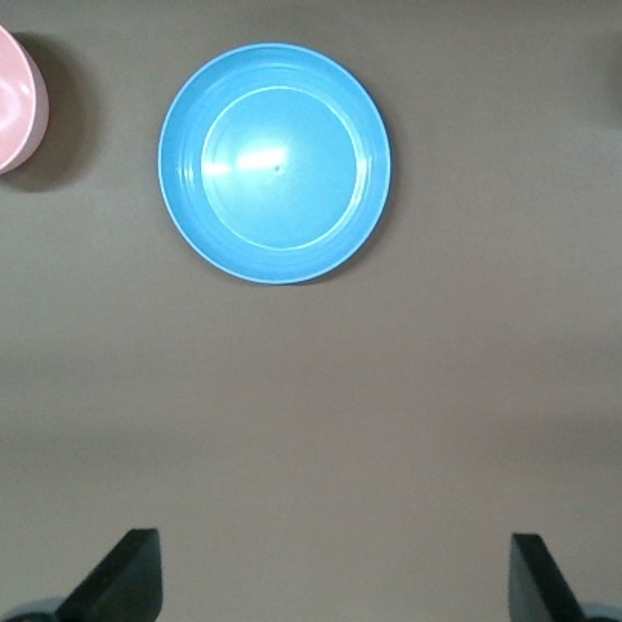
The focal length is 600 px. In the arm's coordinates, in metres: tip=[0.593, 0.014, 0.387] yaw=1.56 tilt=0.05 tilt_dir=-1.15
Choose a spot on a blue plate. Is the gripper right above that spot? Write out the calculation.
Blue plate: at (275, 145)
Where the gripper would land: (383, 338)
Offset right in the picture ≈ -0.091 m
Offset up in the picture ≈ 0.172 m
Picture right, in the arm's axes = (cos(yaw), sin(yaw)) = (cos(1.56), sin(1.56)) = (0.011, 1.000)
Picture up, in the arm's axes = (-sin(yaw), cos(yaw)) = (-1.000, 0.011)
Move = offset right * picture right + offset up * picture up = -0.091 * (0.011, 1.000) + 0.172 * (-1.000, 0.011) = (-0.173, -0.089) m
Target = tip + move = (0.593, 0.014) + (-0.173, -0.089) = (0.420, -0.075) m
Length of the move = sqrt((-0.173)^2 + (-0.089)^2) = 0.195 m
Lined up (within 0.02 m)? 0.195 >= 0.02, so no
